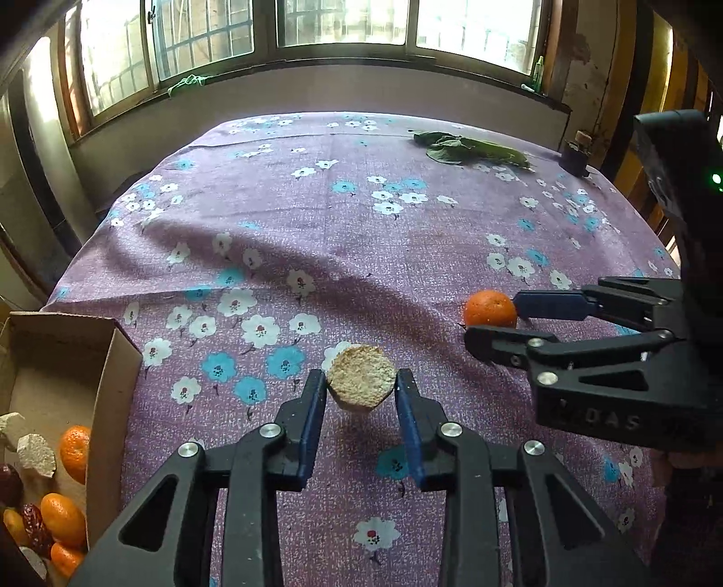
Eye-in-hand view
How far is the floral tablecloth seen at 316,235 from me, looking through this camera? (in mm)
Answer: About 218 mm.
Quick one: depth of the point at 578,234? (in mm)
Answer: About 247 mm.
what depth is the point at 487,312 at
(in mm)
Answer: About 145 mm.
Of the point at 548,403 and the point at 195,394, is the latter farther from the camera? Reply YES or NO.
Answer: YES.
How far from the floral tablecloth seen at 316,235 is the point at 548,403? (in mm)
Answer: About 196 mm.
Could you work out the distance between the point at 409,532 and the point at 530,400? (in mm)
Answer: About 91 mm.
